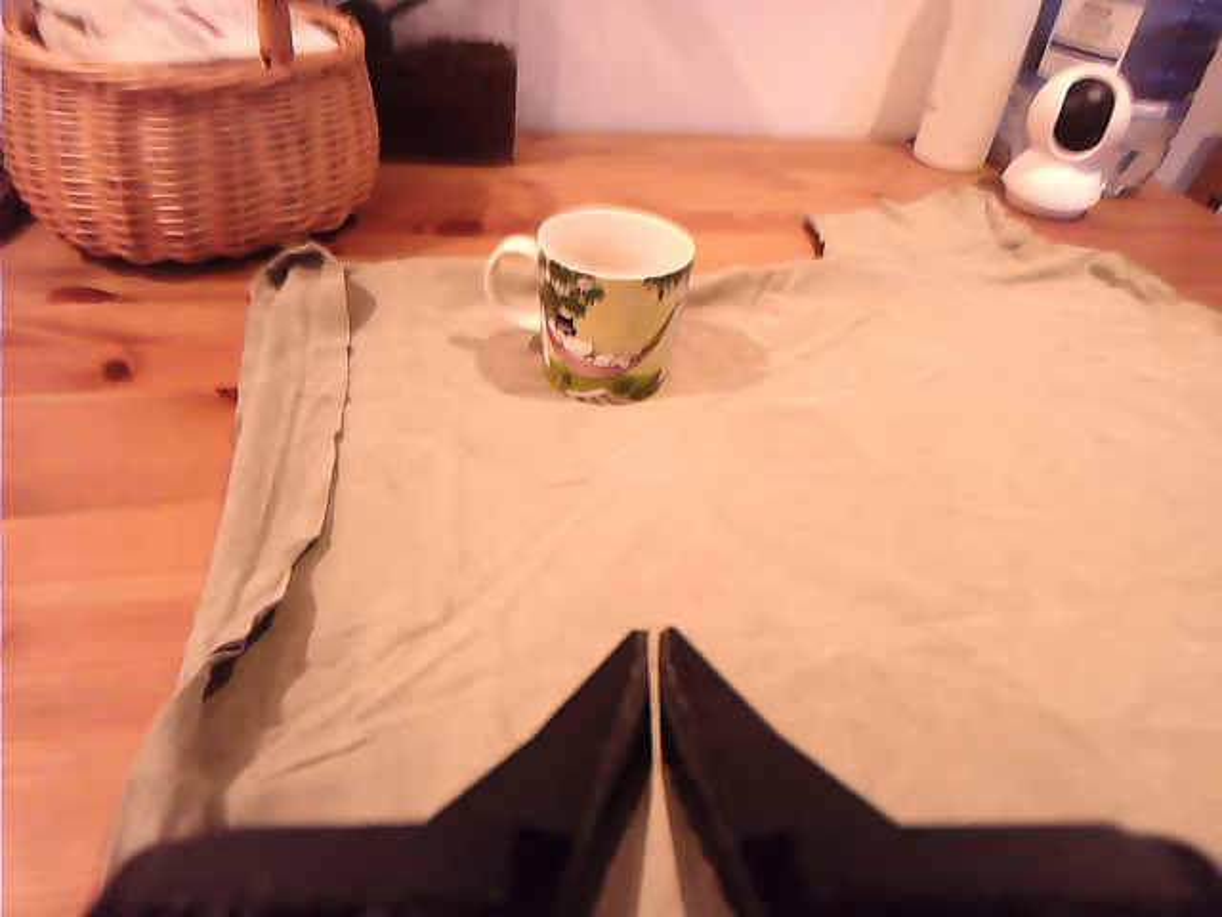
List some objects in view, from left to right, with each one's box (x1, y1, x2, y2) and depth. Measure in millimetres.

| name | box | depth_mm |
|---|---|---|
| wicker basket | [4, 0, 378, 264] | 488 |
| beige cloth | [116, 189, 1222, 860] | 434 |
| green floral mug | [485, 206, 695, 403] | 415 |
| white cylinder | [915, 0, 1041, 172] | 786 |
| clear plastic bottle | [991, 0, 1222, 195] | 729 |
| white security camera | [1002, 65, 1132, 220] | 724 |

